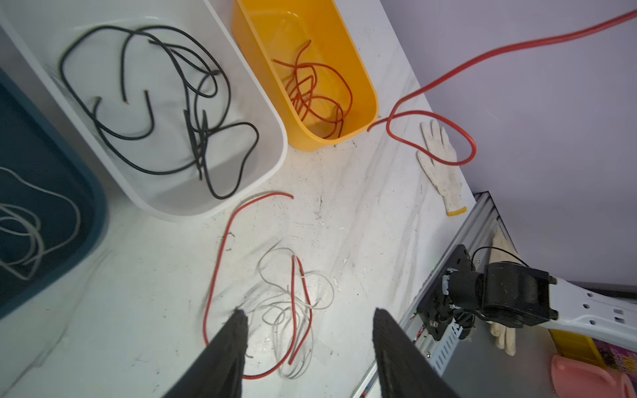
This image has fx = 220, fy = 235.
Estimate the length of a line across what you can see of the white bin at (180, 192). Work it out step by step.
Real size ≈ 16.9 cm
Edge pixels: (78, 130), (223, 25)
Size in pixels = sqrt((223 - 78)^2 + (130 - 25)^2) = 179 px
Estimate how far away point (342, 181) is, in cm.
37.5
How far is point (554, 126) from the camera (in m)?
0.47
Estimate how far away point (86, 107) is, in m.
0.21
